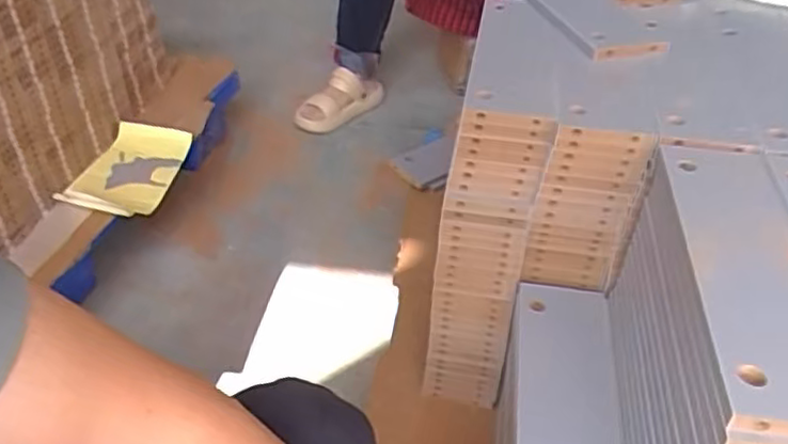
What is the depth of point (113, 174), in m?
1.131
